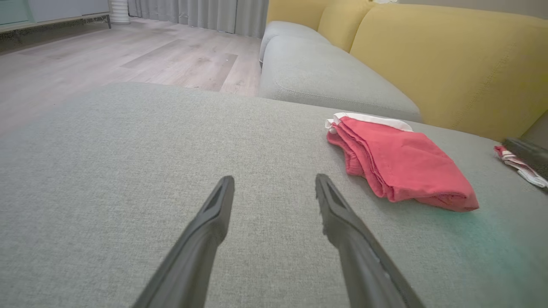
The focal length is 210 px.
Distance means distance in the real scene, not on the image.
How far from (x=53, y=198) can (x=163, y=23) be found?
149.07 inches

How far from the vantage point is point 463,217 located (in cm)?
25.1

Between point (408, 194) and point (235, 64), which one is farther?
point (235, 64)

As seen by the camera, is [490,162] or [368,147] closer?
[368,147]

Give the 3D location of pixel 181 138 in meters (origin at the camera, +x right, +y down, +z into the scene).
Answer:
(-0.123, -0.032, 0.279)

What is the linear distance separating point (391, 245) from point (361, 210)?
0.147ft

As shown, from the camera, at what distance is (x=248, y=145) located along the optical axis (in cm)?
28.8

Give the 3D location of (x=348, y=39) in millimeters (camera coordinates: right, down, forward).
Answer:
(566, -941, 1568)

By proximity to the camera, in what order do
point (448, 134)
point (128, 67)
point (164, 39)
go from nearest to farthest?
point (448, 134) → point (128, 67) → point (164, 39)

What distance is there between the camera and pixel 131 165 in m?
0.230

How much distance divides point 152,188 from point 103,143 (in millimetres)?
108

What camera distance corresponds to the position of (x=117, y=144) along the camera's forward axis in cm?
25.4

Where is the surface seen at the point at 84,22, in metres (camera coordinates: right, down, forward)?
(-2.203, -1.644, 2.290)

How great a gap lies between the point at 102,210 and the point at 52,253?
4.6 centimetres

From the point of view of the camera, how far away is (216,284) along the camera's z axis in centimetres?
16.0

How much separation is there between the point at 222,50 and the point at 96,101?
7.471ft

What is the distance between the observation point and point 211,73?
1.621 metres

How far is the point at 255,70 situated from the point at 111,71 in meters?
1.093

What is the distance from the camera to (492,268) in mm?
207

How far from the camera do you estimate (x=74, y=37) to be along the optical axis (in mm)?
1823

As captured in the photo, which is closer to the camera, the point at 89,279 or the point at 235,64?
the point at 89,279

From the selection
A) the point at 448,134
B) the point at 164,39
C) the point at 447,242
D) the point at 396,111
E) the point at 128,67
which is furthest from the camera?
the point at 164,39

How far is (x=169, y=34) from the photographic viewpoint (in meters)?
2.534
